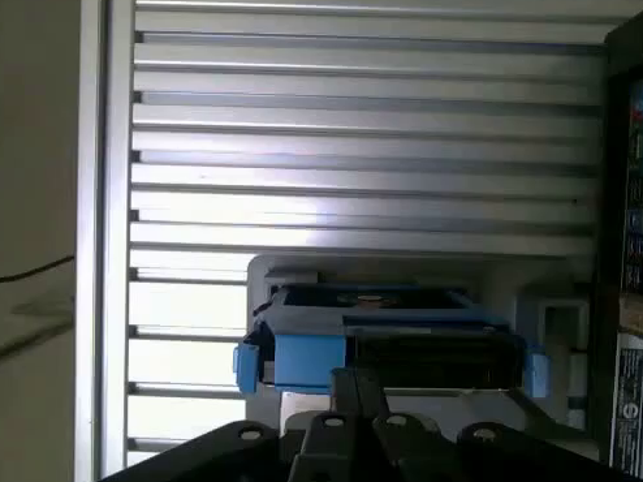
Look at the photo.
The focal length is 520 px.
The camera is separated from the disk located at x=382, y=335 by 196mm.
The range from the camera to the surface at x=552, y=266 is 342mm.
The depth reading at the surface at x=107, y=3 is 340mm.
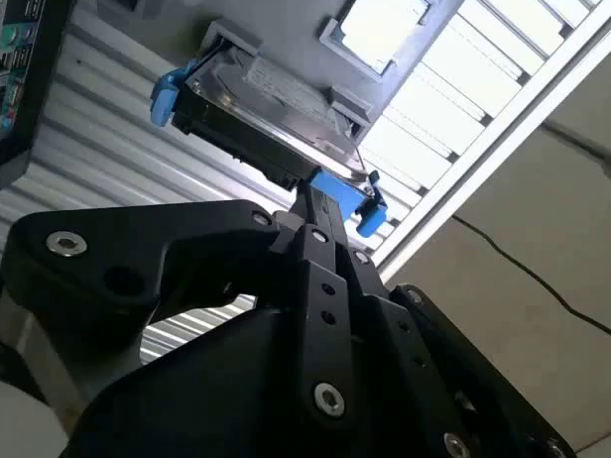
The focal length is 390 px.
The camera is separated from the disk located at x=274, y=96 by 208mm.
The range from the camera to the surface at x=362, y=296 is 104mm.
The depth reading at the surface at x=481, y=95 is 312mm.
